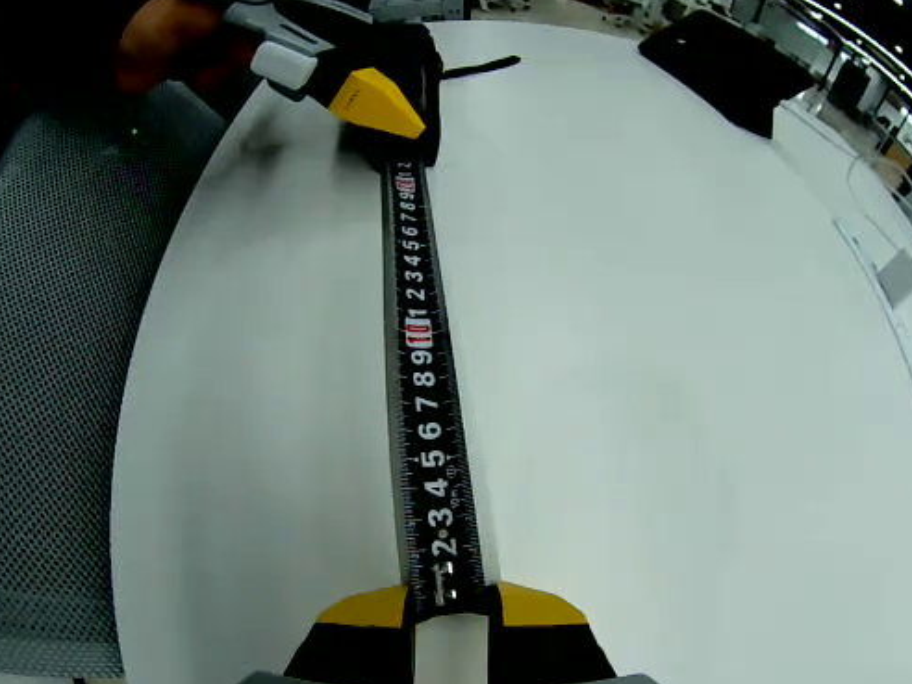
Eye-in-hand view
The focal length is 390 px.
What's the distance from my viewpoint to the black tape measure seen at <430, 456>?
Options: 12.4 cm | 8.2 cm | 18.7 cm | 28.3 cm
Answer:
12.4 cm
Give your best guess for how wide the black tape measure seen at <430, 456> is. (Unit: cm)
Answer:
2.2 cm.
